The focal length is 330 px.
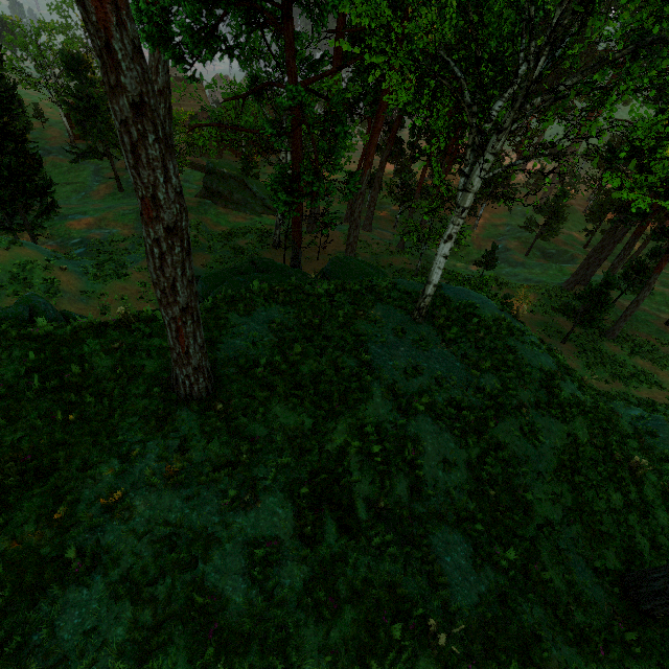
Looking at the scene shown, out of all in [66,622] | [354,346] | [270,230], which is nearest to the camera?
[66,622]

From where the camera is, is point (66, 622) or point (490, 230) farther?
point (490, 230)

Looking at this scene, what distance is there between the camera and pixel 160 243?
5.82 m

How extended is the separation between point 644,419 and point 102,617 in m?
24.2

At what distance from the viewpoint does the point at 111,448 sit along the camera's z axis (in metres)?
7.41

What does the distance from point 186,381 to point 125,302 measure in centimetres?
1759

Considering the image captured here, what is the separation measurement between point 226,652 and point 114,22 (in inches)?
347

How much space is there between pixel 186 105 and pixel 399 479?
82.9 m

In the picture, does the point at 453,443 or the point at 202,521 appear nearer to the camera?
the point at 202,521

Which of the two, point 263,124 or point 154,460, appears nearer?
point 154,460

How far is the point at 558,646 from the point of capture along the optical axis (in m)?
7.56

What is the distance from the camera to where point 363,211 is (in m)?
47.4

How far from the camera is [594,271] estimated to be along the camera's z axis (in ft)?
107

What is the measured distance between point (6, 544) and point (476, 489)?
1055 centimetres

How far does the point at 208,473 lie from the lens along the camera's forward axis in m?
7.31

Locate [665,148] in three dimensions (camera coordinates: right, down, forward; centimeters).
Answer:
(646, -362, 653)

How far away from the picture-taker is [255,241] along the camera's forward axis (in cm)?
3256

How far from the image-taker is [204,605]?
226 inches

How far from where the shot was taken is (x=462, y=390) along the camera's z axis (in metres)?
10.8

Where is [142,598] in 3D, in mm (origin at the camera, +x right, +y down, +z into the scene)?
(-3244, 4463, 5656)

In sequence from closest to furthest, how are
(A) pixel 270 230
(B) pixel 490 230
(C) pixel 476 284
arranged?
(C) pixel 476 284
(A) pixel 270 230
(B) pixel 490 230

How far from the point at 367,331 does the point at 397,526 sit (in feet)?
19.5

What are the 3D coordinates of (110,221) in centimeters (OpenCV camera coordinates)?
(-2283, -1155, 3406)
